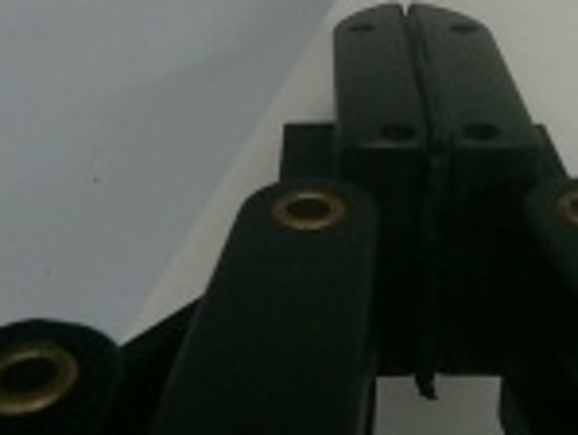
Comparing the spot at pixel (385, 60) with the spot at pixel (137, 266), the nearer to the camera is the spot at pixel (385, 60).
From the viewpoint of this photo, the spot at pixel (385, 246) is 3 inches away.
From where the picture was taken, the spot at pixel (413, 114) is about 3 inches away.
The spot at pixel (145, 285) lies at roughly 5 inches from the camera.
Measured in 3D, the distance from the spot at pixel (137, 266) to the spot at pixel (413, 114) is 3 inches.
